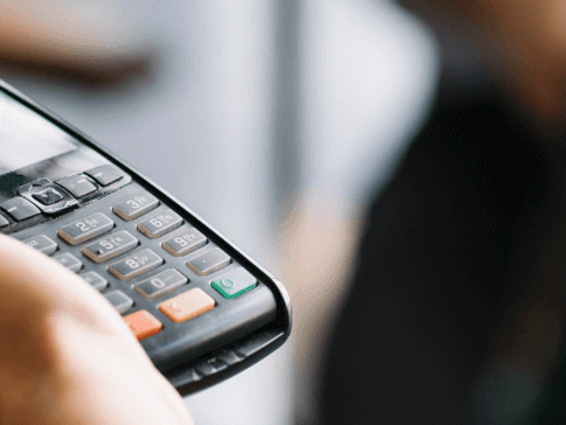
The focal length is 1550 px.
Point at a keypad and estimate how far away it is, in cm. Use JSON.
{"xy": [138, 260], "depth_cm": 39.2}
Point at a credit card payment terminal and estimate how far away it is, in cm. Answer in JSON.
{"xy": [12, 198], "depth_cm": 40.0}
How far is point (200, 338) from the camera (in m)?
0.380
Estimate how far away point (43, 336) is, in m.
0.364
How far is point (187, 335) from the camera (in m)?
0.379
